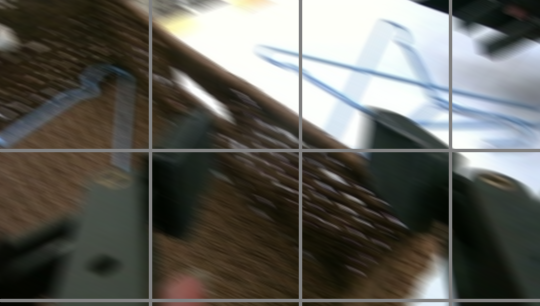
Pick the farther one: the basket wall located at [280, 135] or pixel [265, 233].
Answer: pixel [265, 233]
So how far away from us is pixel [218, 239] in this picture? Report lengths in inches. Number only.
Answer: 8.9
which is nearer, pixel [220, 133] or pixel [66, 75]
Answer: pixel [220, 133]
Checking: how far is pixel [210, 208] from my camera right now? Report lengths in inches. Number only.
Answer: 9.5
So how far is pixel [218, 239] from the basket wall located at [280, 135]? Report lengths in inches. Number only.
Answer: 4.2
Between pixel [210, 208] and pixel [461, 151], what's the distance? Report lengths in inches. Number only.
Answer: 10.8
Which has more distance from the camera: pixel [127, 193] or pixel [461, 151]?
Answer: pixel [461, 151]
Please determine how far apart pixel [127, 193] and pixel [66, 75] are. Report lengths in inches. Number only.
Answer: 13.3
